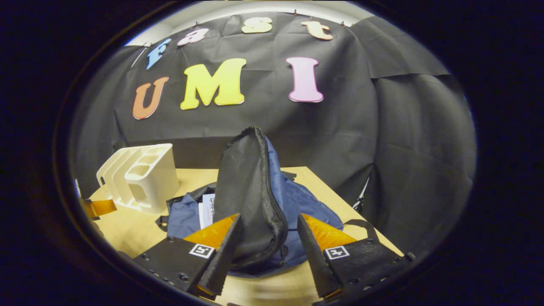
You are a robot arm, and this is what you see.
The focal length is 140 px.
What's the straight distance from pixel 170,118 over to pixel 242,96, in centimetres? Roughly 41.7 cm.
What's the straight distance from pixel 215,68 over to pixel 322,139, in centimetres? Roughly 70.0 cm.
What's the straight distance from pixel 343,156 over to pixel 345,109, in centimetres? Roughly 28.0 cm.
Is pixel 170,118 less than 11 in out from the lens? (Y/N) N
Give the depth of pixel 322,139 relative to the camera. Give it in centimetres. It's about 65.9 cm away.
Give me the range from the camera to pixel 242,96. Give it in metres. The depth is 0.565 m.
